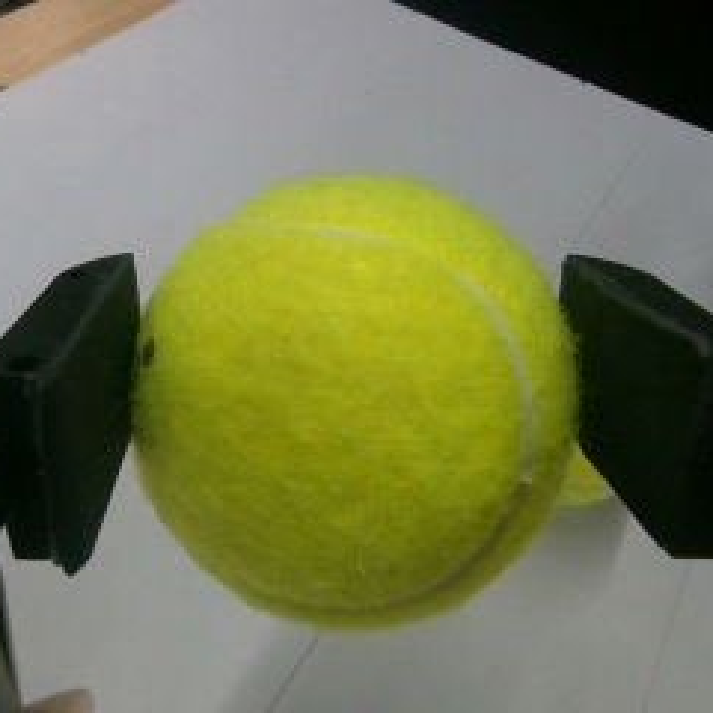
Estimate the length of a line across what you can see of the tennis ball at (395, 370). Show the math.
True size ≈ 5.5 cm
Endpoints: (171, 531), (538, 268)
Apparent size = √((538 − 171)² + (531 − 268)²) = 452 px
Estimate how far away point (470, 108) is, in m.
0.39
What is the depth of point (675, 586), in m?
0.22
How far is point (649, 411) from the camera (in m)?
0.09
